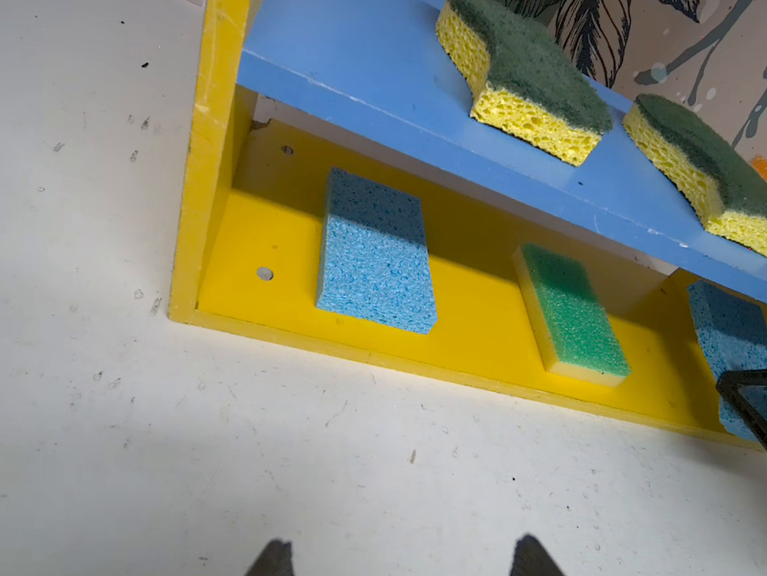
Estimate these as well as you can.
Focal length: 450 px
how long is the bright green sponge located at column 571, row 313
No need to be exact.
12 centimetres.
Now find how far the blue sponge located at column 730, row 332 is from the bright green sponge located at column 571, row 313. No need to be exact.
14 centimetres.
